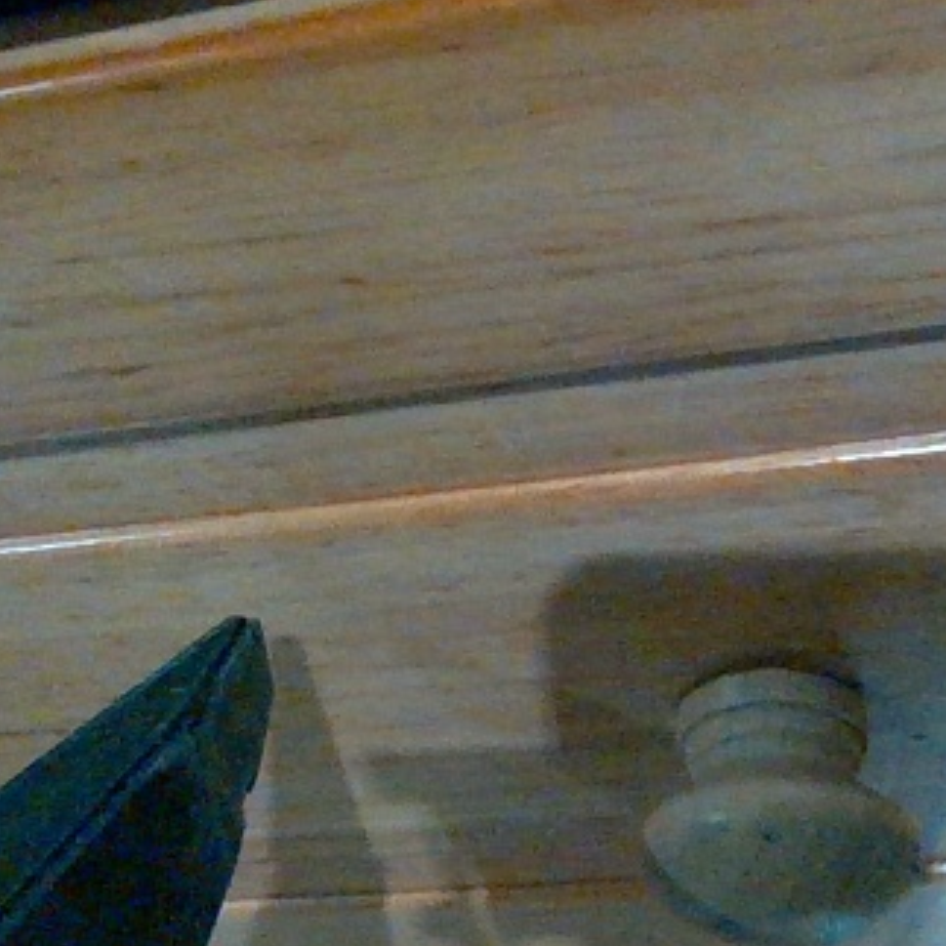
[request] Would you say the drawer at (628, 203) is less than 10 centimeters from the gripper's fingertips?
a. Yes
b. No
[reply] a
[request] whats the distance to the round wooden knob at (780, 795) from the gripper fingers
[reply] 1.1 centimeters
